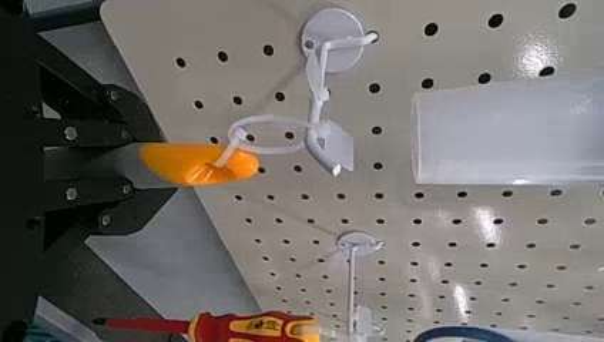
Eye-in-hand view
Please report the distance between the lens and the spot at <238, 305>. Measure in mm. Number only. Answer: 490
What's the range from the camera to the spot at <304, 252>? Measure in mm. Number only. Answer: 298
closest to cam between the spot at <336, 265> and the spot at <116, 244>? Answer: spot at <336, 265>
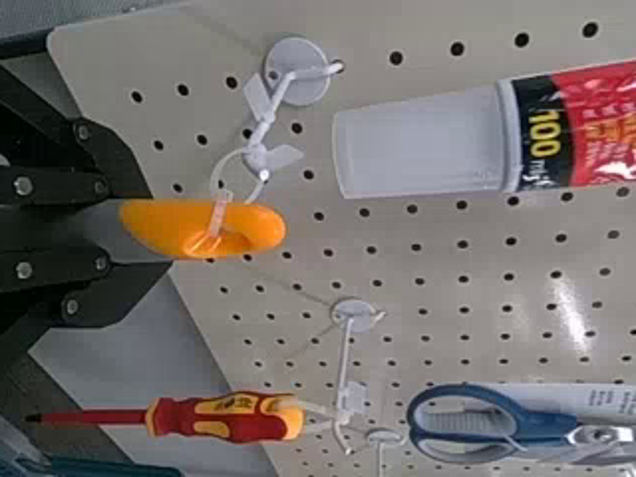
Please report the distance between the lens and the spot at <390, 424>. Measure in mm. Number only. Answer: 397
What's the range from the camera to the spot at <158, 98>? Measure in mm. Number only. Answer: 245
closest to cam between the spot at <388, 243> and the spot at <541, 28>? Answer: spot at <541, 28>
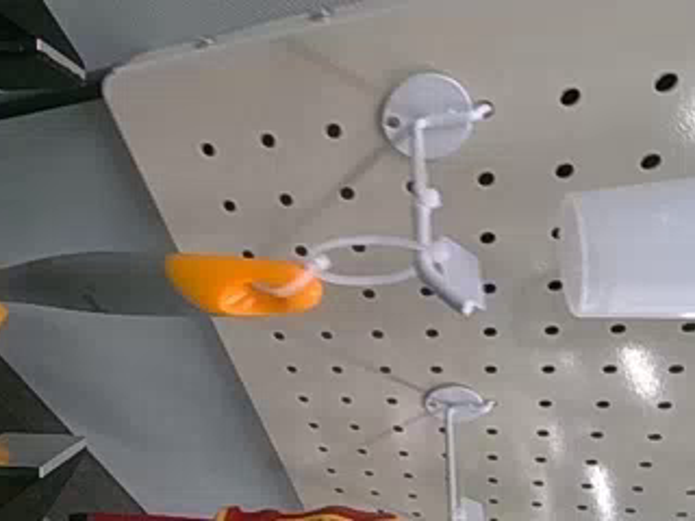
Please report the distance between the lens and the perforated pegboard at <352, 131>. Measure in mm. Number only. Answer: 190
What's the range from the camera to the smooth orange-and-grey brush at <81, 283>? Measure in mm. Number only. Answer: 135
closest to cam between the spot at <250, 207> and the spot at <546, 87>? Answer: spot at <546, 87>
